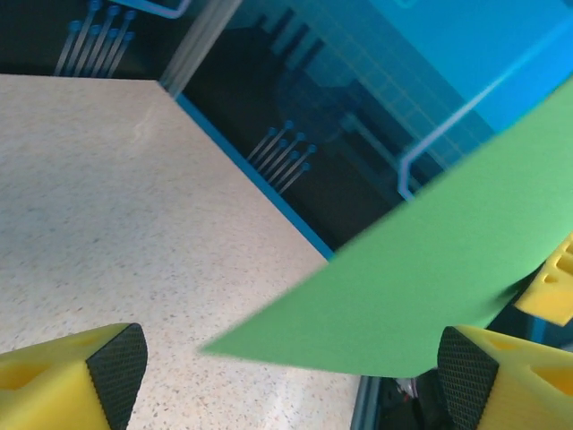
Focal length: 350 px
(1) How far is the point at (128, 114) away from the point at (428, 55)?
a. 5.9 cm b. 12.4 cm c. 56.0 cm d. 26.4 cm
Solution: c
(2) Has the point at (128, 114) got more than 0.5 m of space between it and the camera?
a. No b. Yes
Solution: b
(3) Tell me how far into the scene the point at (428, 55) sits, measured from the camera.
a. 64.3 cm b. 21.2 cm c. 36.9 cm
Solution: a
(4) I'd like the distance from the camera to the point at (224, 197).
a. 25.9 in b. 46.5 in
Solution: a
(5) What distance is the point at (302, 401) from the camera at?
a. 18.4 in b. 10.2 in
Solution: a
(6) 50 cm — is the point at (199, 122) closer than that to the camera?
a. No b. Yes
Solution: a
